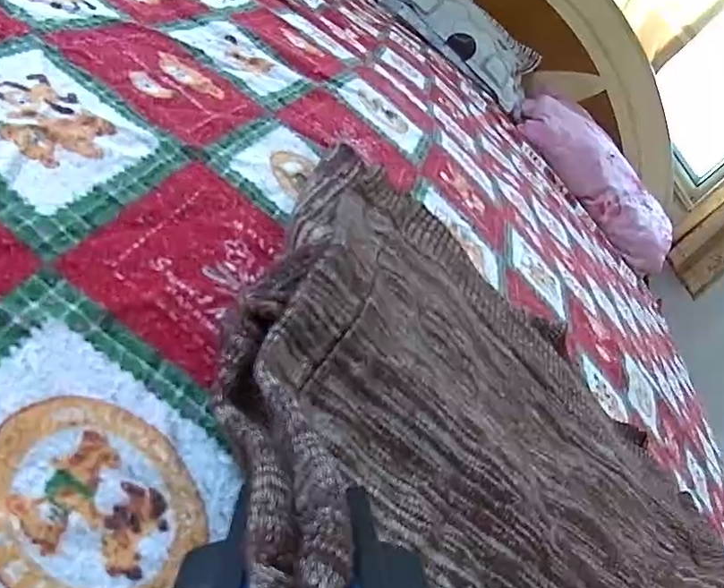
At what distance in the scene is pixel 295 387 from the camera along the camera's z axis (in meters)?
0.139

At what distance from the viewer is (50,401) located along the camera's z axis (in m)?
0.098

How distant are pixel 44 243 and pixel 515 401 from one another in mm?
200

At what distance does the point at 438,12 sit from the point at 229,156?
1334 millimetres

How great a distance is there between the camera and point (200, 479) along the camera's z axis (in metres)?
0.114

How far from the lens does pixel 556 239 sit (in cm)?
68.2

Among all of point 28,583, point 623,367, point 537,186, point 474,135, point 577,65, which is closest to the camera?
point 28,583

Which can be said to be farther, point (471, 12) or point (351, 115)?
point (471, 12)

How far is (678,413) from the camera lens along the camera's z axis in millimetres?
703

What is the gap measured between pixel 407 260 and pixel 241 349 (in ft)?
0.363

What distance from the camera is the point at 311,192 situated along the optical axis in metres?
0.233

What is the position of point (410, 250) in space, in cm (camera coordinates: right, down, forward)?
(2.2, -2.0, 24.3)

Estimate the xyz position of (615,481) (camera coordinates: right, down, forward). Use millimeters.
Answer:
(141, 97, 263)

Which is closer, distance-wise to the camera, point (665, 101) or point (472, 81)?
point (472, 81)

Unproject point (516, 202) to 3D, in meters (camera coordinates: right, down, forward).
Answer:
(0.185, -0.111, 0.632)

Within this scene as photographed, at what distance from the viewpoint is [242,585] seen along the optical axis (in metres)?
0.079

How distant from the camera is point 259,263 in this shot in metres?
0.188

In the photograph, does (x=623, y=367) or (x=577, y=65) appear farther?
(x=577, y=65)

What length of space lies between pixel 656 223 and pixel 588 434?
4.499 feet

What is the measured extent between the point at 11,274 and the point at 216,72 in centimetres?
21.0

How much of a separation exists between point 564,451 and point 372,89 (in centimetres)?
33.2

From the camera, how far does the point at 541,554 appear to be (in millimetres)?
175

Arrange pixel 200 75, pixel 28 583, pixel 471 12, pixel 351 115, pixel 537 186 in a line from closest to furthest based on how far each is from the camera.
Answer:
pixel 28 583, pixel 200 75, pixel 351 115, pixel 537 186, pixel 471 12
